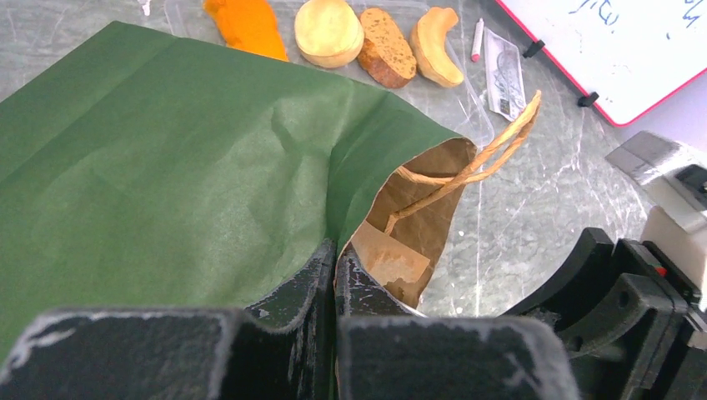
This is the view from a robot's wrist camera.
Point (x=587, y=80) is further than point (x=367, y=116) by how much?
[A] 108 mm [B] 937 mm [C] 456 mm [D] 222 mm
C
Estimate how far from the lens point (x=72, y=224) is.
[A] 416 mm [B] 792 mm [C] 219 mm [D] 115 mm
C
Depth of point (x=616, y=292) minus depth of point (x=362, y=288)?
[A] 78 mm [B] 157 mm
A
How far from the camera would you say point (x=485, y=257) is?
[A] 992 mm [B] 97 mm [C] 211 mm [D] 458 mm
D
